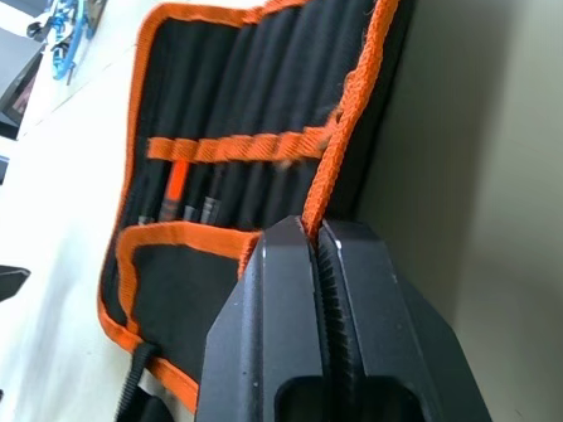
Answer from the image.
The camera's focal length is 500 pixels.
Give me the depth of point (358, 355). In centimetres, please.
roughly 6.2 centimetres
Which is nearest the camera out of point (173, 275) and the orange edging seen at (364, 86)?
the orange edging seen at (364, 86)
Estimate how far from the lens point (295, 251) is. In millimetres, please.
roughly 76 millimetres
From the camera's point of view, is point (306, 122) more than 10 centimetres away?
yes
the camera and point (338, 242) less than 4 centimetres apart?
no
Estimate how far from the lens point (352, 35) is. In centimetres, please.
roughly 15.0 centimetres
